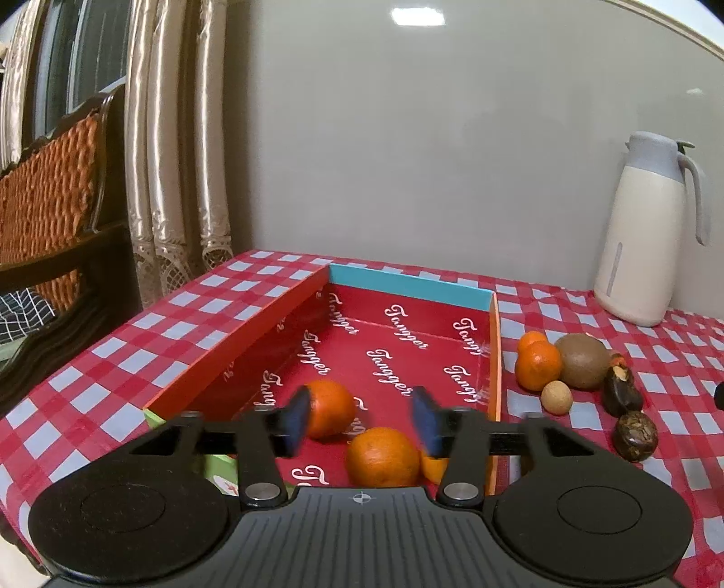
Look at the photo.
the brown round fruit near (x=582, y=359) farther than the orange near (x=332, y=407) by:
43 mm
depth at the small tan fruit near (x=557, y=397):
216 mm
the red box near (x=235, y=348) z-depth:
214 mm
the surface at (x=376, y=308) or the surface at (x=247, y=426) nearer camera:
the surface at (x=247, y=426)
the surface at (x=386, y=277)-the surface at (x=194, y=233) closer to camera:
the surface at (x=386, y=277)
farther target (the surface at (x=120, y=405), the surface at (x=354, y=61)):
the surface at (x=354, y=61)
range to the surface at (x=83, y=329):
524 mm
